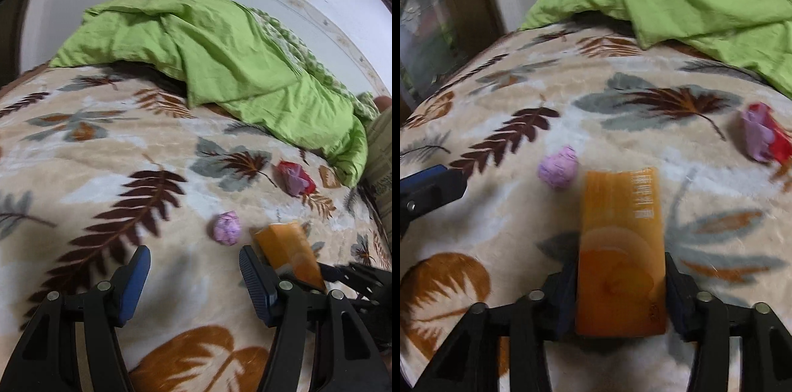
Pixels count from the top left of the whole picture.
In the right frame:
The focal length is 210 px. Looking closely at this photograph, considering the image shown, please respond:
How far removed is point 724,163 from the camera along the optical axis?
5.79 inches

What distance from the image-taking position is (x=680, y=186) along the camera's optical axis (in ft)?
0.468

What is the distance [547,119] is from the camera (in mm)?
196

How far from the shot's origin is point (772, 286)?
0.092 metres

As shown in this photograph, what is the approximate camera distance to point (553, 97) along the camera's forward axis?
0.706ft

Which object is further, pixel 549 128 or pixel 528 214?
pixel 549 128

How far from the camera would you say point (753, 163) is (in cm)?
14.2

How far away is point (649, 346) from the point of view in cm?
9.4

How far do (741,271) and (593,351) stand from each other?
0.110 metres

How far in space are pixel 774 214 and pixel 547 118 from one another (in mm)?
230

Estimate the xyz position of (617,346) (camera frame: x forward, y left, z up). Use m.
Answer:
(0.097, -0.010, -0.089)

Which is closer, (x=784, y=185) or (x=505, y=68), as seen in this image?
(x=784, y=185)

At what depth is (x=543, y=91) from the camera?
22.6cm

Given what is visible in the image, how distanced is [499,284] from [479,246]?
0.036 meters

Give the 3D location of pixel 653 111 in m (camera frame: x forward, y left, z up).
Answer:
(0.185, -0.056, 0.085)

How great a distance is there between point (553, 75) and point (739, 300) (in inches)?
12.64

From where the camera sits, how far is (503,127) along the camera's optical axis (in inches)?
8.01

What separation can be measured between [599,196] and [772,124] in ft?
0.499

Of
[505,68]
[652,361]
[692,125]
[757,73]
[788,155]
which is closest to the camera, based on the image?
[652,361]

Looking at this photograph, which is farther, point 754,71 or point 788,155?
point 754,71

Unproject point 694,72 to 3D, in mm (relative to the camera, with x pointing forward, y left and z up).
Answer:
(224, -132, 176)

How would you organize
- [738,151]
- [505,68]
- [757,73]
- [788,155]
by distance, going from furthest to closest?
[505,68]
[757,73]
[738,151]
[788,155]
